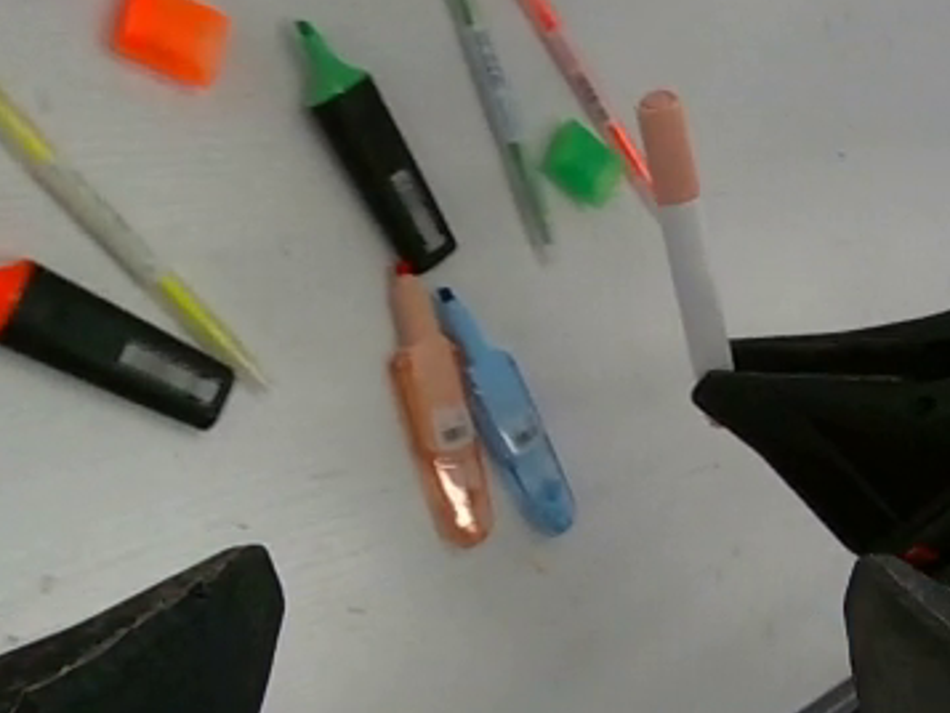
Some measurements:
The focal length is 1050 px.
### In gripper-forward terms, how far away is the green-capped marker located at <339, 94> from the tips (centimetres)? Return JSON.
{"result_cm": 25.4}

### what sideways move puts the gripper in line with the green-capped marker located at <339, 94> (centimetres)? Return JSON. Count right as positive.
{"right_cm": -8.8}

